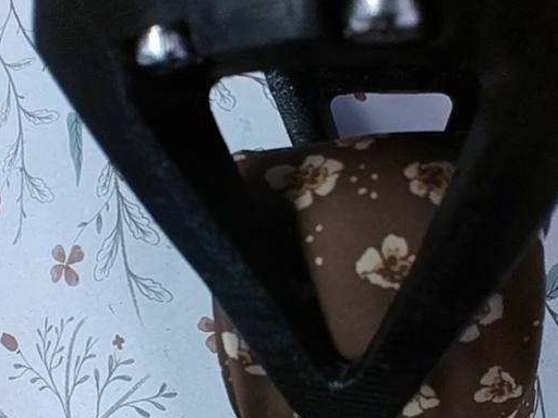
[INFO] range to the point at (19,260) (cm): 10.6
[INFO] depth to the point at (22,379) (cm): 9.4
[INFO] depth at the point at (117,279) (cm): 10.5
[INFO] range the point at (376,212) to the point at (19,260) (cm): 11.7
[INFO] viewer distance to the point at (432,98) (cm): 12.4
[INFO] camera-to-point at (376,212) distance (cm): 5.4
